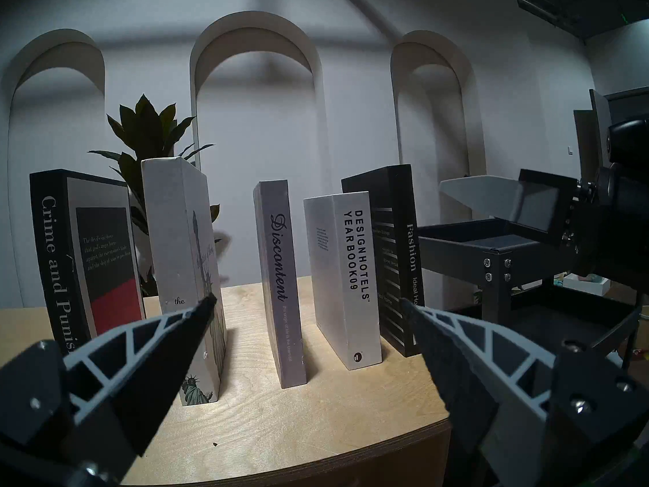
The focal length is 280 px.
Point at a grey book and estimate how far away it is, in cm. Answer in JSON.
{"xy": [269, 193], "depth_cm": 29.5}
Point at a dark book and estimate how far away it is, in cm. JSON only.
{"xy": [390, 188], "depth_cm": 33.7}
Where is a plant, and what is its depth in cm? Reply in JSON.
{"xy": [149, 132], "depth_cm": 119.9}
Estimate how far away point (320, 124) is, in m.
1.83
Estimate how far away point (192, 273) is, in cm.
28.1
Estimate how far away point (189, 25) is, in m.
1.47
